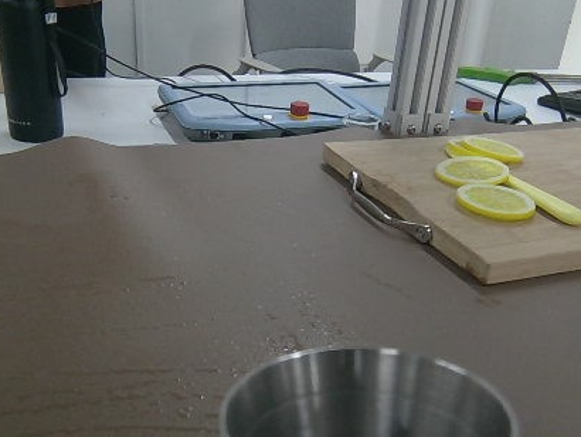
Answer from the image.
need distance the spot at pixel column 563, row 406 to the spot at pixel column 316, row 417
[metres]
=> 0.19 metres
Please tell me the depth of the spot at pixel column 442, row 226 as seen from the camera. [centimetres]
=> 46 centimetres
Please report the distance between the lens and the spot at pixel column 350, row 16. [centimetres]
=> 236 centimetres
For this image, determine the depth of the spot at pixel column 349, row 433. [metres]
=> 0.18 metres
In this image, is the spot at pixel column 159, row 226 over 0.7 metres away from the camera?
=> no
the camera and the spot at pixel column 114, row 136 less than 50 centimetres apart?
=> no
